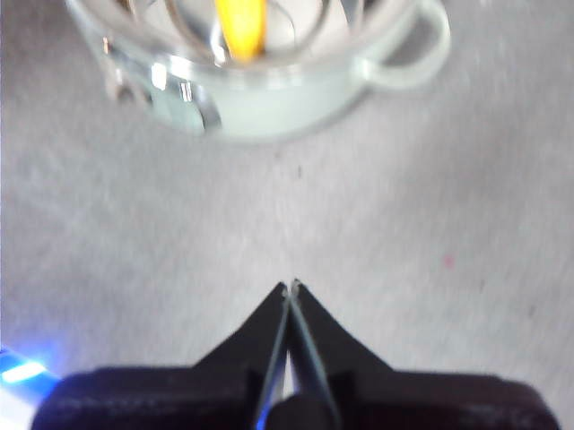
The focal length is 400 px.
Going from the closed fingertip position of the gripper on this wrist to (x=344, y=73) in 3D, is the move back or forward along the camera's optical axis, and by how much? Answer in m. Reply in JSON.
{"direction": "forward", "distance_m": 0.121}

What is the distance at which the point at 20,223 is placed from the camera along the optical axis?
0.341 m

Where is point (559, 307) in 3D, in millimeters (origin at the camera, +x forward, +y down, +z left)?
(378, 88, -247)

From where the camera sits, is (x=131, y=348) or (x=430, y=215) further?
(x=430, y=215)

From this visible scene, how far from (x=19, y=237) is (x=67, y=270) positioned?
0.048 m

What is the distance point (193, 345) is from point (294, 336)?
0.865 feet

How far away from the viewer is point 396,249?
0.370 meters

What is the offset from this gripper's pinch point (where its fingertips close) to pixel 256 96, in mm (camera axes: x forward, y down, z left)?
(131, -103, 25)

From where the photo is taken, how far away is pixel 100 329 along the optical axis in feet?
1.109

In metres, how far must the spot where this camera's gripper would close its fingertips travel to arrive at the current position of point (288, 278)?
0.227

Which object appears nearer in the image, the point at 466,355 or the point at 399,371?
the point at 399,371

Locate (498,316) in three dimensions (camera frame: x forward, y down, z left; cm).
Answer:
(37.1, 9.4, -18.6)

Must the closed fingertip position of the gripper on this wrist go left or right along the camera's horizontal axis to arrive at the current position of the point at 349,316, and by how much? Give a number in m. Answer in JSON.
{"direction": "right", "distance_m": 0.049}

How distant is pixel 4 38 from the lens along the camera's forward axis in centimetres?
35.4

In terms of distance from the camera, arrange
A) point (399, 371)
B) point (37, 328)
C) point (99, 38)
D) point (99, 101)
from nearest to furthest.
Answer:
1. point (399, 371)
2. point (99, 38)
3. point (37, 328)
4. point (99, 101)

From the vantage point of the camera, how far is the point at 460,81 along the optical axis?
0.391m

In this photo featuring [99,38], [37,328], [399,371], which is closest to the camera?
[399,371]

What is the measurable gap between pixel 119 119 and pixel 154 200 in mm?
78

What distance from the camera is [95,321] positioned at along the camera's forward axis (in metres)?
0.338

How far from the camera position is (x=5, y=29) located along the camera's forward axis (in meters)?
0.355

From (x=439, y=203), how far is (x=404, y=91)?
0.111m

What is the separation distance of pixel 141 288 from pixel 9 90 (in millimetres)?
208

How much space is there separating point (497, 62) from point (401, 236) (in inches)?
7.80

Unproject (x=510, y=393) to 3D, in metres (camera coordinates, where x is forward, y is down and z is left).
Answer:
(0.056, 0.025, -0.030)

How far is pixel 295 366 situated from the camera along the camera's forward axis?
111mm

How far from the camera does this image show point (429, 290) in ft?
1.209

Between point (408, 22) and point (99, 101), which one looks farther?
point (99, 101)
